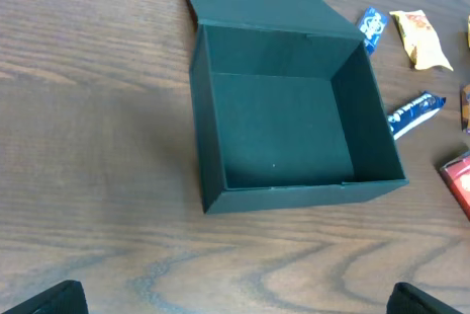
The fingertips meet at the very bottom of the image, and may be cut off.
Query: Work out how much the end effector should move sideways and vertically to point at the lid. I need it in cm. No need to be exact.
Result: right by 7 / up by 8
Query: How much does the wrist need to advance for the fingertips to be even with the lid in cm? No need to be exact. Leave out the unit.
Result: 37
